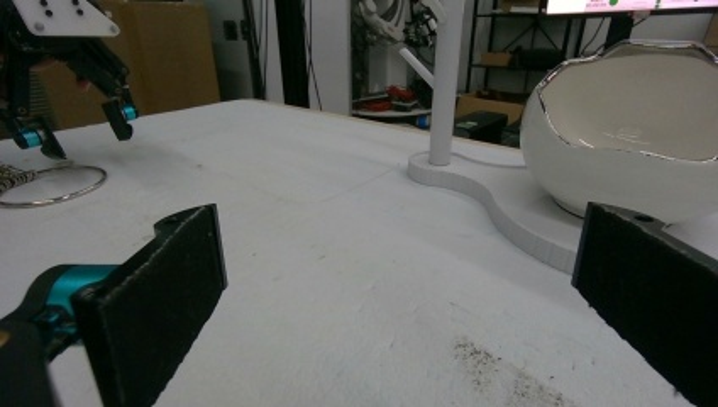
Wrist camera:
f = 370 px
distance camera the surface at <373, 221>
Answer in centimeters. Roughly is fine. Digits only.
27
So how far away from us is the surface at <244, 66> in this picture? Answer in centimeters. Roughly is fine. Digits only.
225
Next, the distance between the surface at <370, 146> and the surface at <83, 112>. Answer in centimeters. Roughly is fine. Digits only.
180
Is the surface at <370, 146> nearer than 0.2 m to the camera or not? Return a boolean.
False
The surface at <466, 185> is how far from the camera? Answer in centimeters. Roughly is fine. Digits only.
31
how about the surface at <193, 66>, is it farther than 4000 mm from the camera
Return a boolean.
False
